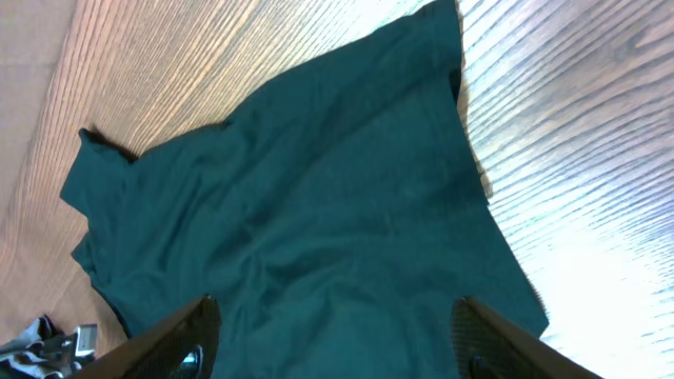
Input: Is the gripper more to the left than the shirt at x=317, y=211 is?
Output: No
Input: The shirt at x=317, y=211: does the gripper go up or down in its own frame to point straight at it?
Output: Down
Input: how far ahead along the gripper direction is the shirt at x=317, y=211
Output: 224mm
